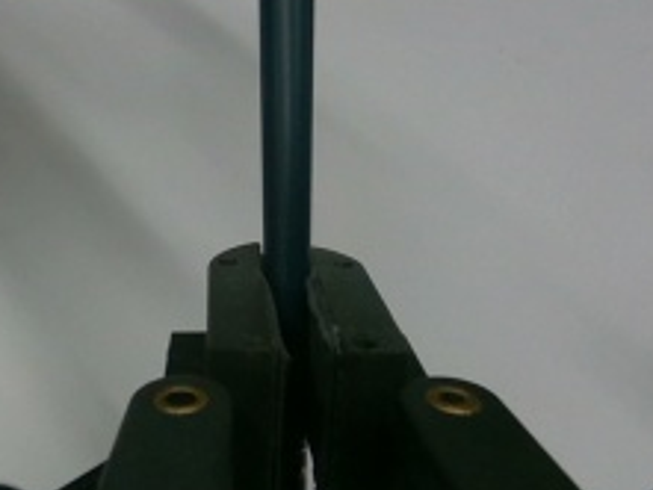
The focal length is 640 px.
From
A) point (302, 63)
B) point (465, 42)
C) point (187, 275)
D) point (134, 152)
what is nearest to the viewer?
point (302, 63)

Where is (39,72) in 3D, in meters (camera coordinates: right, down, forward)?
(-0.101, -0.062, 0.216)

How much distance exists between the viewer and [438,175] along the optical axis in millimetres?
217

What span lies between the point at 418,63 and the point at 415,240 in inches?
3.52

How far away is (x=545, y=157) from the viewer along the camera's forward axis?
232 mm

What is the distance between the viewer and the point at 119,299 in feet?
0.54

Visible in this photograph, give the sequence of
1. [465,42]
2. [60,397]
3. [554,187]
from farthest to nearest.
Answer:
[465,42], [554,187], [60,397]

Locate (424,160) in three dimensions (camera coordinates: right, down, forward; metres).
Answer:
(0.031, -0.028, 0.220)

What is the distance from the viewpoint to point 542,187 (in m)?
0.22

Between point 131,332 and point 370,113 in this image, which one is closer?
point 131,332

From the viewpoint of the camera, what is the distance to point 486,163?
22.5cm

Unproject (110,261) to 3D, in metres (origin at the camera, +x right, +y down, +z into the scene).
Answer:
(-0.060, 0.004, 0.173)

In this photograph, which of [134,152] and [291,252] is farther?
[134,152]

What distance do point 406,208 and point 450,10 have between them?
0.394 ft

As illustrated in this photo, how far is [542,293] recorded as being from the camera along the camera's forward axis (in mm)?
194

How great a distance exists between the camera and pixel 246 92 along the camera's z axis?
22.8cm

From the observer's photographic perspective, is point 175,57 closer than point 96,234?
No

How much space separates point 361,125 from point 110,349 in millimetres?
118

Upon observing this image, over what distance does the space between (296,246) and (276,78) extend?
21 mm

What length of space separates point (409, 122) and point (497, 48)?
2.57 inches

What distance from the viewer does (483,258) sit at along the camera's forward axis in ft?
0.65

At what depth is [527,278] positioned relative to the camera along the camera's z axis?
0.644ft

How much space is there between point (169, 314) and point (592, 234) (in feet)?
0.43
